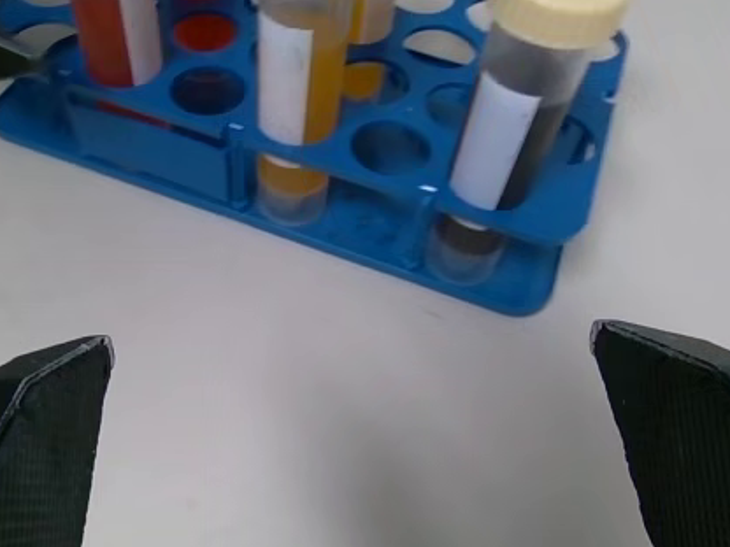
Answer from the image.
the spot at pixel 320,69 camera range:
22cm
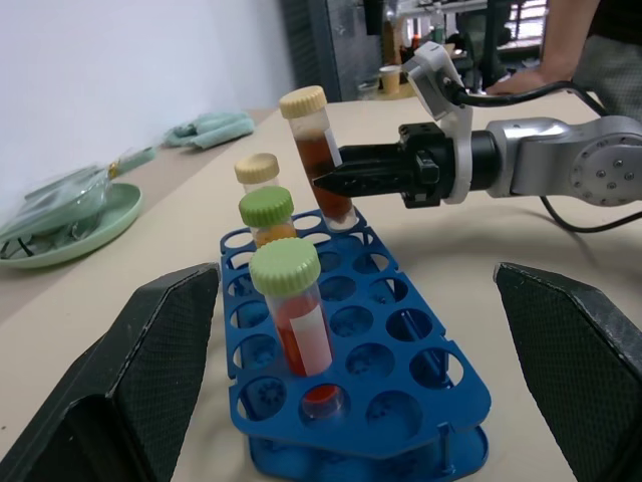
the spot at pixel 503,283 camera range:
10cm
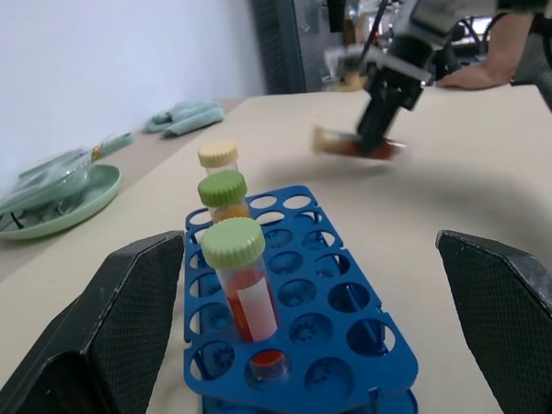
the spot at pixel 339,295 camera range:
24cm
